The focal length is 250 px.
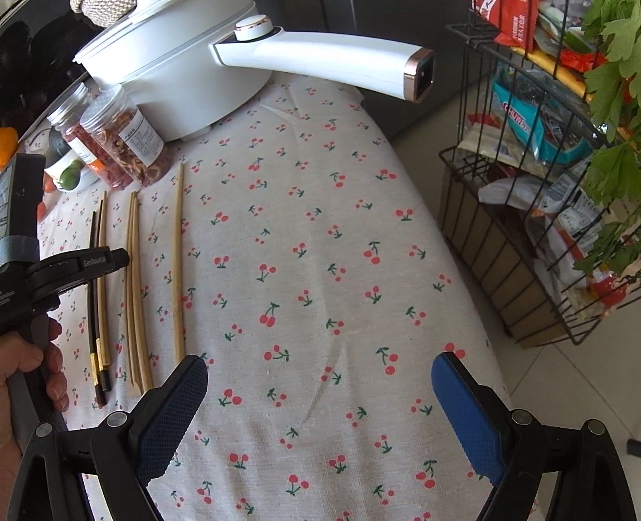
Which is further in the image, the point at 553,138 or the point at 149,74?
the point at 149,74

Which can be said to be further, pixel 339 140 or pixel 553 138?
pixel 339 140

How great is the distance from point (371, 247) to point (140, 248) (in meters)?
0.23

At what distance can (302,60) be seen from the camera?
7.46 inches

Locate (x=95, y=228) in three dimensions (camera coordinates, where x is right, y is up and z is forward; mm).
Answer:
(-286, 52, 290)

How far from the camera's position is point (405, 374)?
0.557 feet

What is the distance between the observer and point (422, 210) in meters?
0.22

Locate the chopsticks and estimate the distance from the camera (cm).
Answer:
(136,280), 24.0 cm

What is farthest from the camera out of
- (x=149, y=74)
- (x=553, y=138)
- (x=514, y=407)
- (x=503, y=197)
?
(x=514, y=407)

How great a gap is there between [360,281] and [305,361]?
67 millimetres

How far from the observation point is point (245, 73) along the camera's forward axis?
279 mm

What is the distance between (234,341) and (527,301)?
35.0 centimetres

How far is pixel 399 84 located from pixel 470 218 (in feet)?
0.88

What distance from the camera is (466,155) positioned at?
33.5 cm

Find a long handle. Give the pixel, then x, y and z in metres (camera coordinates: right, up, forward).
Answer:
(320, 60), at (-0.001, 0.157, 0.181)

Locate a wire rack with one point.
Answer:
(540, 200)

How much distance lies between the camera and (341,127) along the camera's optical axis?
0.28 meters

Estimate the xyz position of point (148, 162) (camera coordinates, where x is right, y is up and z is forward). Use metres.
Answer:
(-0.194, 0.120, 0.275)

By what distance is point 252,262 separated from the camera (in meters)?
0.23

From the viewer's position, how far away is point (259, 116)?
1.025 ft
